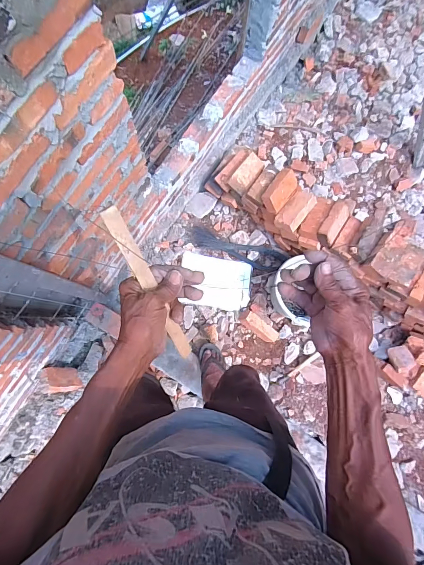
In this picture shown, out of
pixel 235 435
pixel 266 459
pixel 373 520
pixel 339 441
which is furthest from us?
pixel 235 435

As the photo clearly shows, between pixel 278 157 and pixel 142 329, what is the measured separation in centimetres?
133.4

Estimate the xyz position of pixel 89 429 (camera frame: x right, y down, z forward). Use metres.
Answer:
(-0.130, 0.156, 0.344)

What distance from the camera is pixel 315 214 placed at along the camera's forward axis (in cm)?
118.6

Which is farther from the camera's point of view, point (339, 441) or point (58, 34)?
point (58, 34)

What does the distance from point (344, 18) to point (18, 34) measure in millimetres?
1774

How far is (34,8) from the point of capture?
0.378 meters

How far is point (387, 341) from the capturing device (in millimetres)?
1393

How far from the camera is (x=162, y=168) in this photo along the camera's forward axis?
3.990 feet

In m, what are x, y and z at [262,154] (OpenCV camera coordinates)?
(0.230, -0.588, 1.490)

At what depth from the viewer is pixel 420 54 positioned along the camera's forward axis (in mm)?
1562

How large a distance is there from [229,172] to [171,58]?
4.654 feet

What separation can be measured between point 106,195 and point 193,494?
28.07 inches

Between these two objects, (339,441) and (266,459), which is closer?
(339,441)

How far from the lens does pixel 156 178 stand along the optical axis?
121.6 cm

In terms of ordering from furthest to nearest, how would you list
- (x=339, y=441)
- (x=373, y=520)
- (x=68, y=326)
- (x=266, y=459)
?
(x=68, y=326) > (x=266, y=459) > (x=339, y=441) > (x=373, y=520)

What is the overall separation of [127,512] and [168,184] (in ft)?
3.647

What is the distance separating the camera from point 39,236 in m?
0.657

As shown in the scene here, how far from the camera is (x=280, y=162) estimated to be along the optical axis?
4.872ft

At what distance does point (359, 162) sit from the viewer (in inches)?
57.83

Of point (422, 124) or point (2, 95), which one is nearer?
point (2, 95)

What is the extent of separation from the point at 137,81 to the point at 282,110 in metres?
1.155

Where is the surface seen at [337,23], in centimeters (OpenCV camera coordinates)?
(60.4, -125.2, 156.7)
